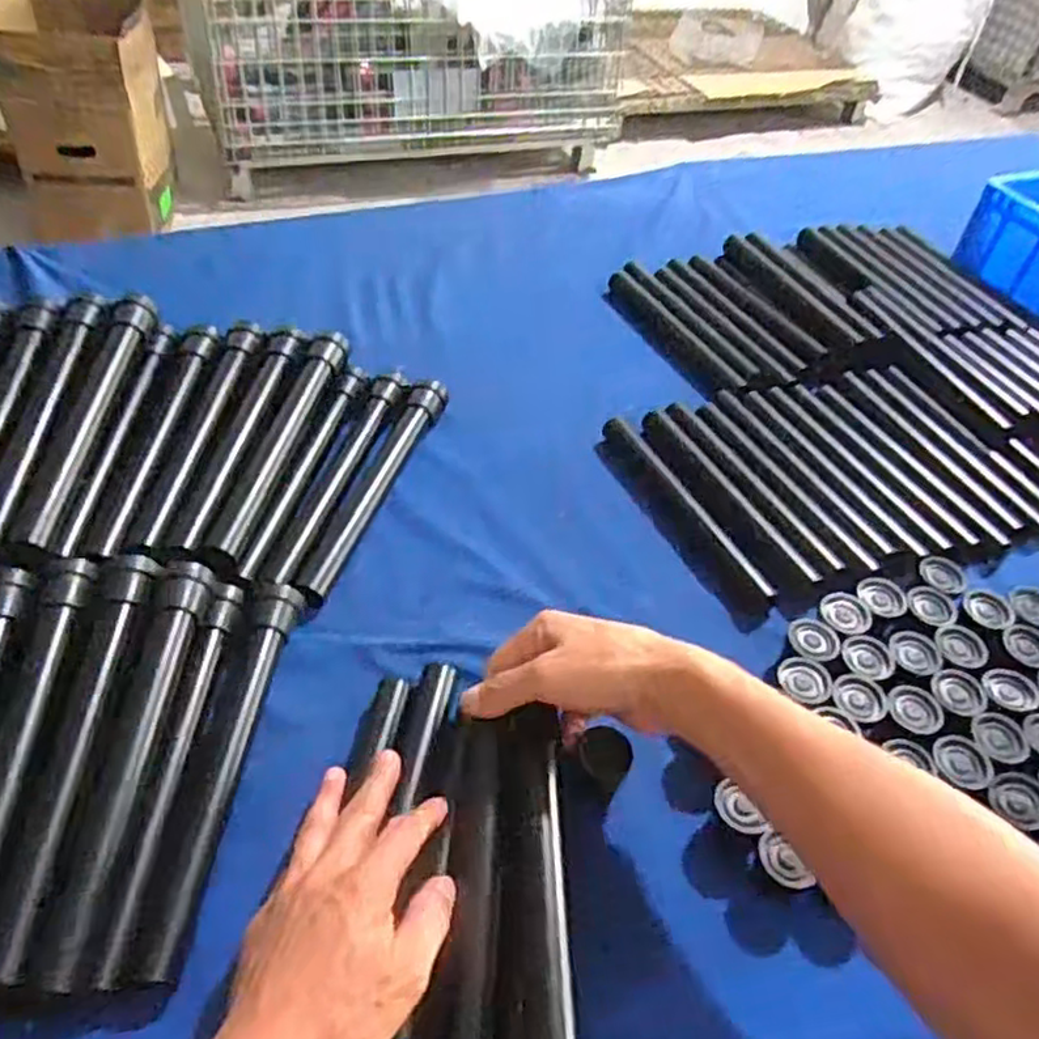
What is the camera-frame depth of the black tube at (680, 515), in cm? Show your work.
Edge pixels: (608, 422), (766, 613)
True span across the view ≈ 20.6 cm
Span in the image = √((766 - 608)² + (613 - 422)²) = 248 px
Focal length ≈ 830 px
Distance from the camera = focal length · true span / span in the image = 830 · 20.6 / 248 = 68.9 cm
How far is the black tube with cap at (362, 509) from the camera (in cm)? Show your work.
Edge pixels: (438, 383), (306, 599)
True span across the view ≈ 20.4 cm
Span in the image = √((438 - 306)² + (599 - 383)²) = 253 px
Distance from the camera = focal length · true span / span in the image = 830 · 20.4 / 253 = 66.9 cm
